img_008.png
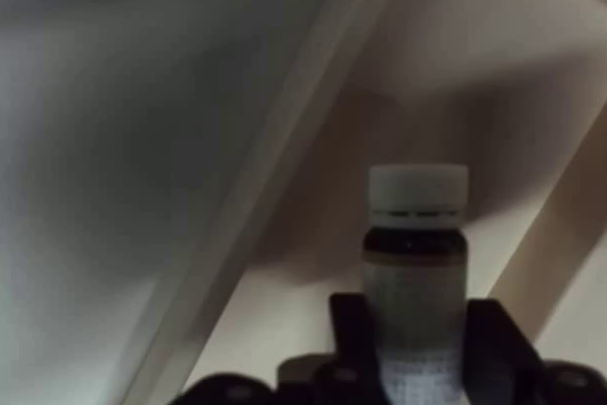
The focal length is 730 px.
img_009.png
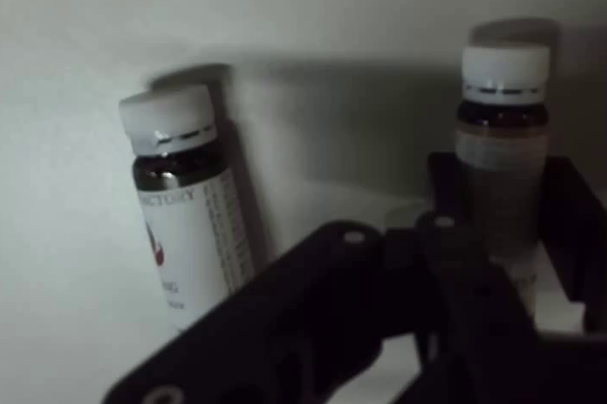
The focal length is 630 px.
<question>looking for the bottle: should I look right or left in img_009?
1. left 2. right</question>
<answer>1</answer>
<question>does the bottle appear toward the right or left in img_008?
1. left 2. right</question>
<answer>2</answer>
